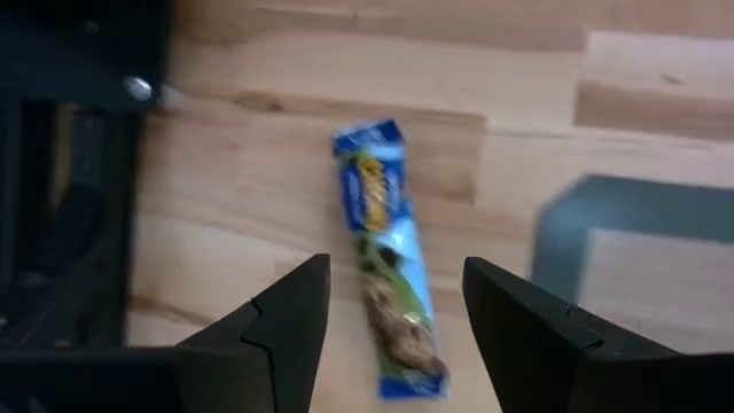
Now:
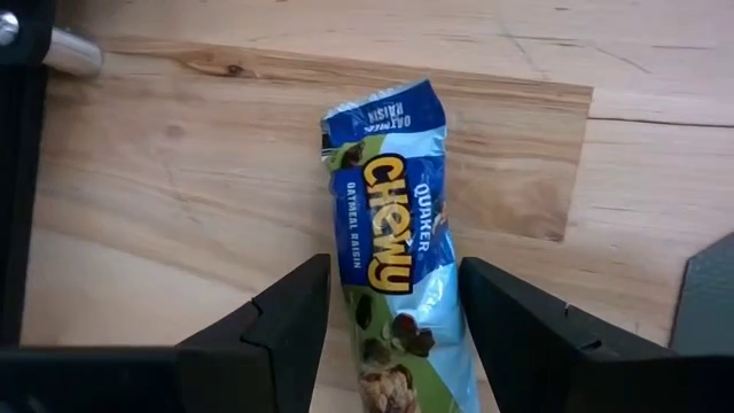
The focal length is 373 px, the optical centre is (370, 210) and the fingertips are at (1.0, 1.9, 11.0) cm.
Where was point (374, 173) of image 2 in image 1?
[366, 170]
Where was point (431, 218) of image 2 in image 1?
[399, 193]
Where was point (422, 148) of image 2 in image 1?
[393, 156]
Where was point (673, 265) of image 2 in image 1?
[532, 215]
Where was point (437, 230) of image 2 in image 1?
[402, 199]
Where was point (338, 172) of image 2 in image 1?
[345, 170]
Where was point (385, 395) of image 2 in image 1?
[377, 291]
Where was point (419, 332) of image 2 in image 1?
[394, 255]
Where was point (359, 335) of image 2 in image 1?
[360, 259]
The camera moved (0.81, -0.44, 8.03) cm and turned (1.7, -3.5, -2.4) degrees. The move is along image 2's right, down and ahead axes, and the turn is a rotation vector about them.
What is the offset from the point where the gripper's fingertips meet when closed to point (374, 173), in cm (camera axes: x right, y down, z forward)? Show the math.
In image 1: (366, 170)
Lens distortion: small, but the point shifts too little to triangulate reliably
Estimated depth ≈ 9.6 cm
Right of the camera = (x - centre x) · depth / focal length = (374 - 370) · 9.6 / 373 = 0.1 cm
Down from the camera = (y - centre y) · depth / focal length = (173 - 210) · 9.6 / 373 = -1.0 cm
From the fingertips = (right, down, depth) - fingertips = (0.1, -1.0, 9.6) - (1.0, 1.9, 11.0) = (-0.9, -2.9, -1.4) cm
Between the fingers? no
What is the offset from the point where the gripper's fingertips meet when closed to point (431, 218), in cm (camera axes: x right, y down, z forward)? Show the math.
In image 1: (399, 193)
Lens distortion: small, but the point shifts too little to triangulate reliably
Estimated depth ≈ 9.5 cm
Right of the camera = (x - centre x) · depth / focal length = (431 - 370) · 9.5 / 373 = 1.6 cm
Down from the camera = (y - centre y) · depth / focal length = (218 - 210) · 9.5 / 373 = 0.2 cm
From the fingertips = (right, down, depth) - fingertips = (1.6, 0.2, 9.5) - (1.0, 1.9, 11.0) = (0.6, -1.7, -1.5) cm
Between the fingers? no
